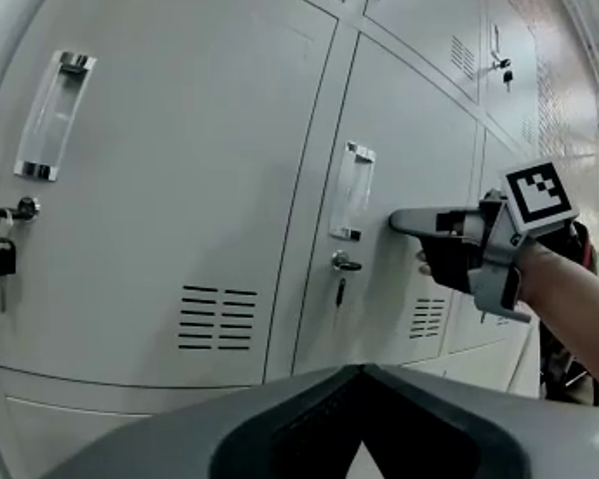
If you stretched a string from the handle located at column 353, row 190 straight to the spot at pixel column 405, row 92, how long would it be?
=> about 6.4 inches
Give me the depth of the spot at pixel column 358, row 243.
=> about 11.4 inches
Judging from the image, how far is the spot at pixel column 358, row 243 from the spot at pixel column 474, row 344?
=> about 14.2 inches
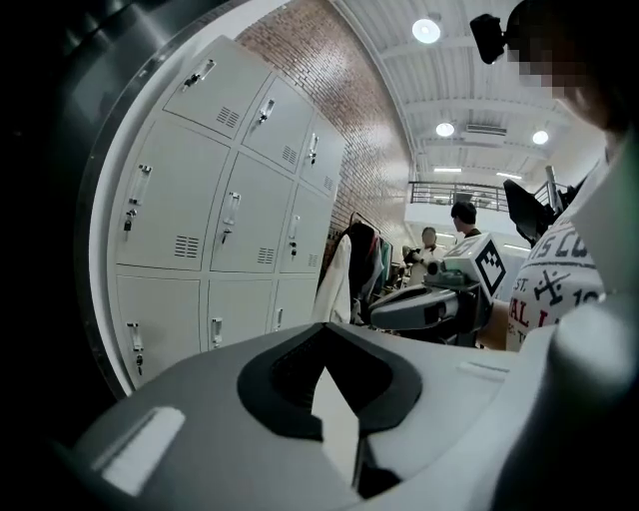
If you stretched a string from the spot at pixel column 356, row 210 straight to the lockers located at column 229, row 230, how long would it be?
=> about 69.5 inches
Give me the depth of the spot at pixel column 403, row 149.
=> about 146.7 inches
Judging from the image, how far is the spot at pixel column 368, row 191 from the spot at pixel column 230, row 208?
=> about 85.1 inches
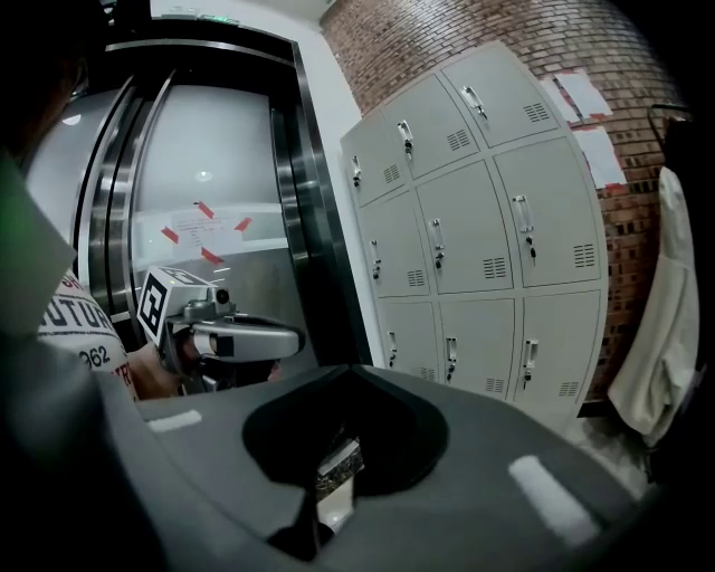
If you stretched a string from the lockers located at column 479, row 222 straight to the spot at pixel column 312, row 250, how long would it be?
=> about 28.2 inches
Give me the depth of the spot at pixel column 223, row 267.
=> about 23.1 inches
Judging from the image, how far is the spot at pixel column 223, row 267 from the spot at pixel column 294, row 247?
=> about 13.2 inches
